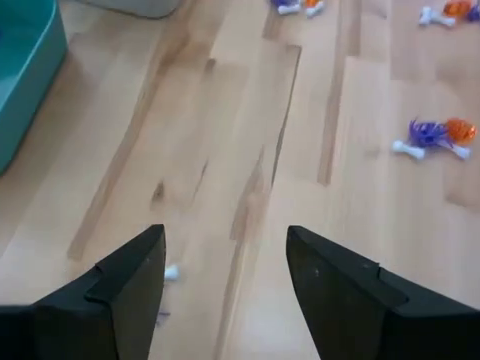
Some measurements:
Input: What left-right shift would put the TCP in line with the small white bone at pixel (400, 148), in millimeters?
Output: Centering the tool tip on the small white bone at pixel (400, 148) calls for a sideways translation of 159 mm right.
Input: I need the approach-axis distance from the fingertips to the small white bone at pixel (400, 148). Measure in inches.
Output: In the gripper's forward direction, the gap from the tips to the small white bone at pixel (400, 148) measures 6.6 in.
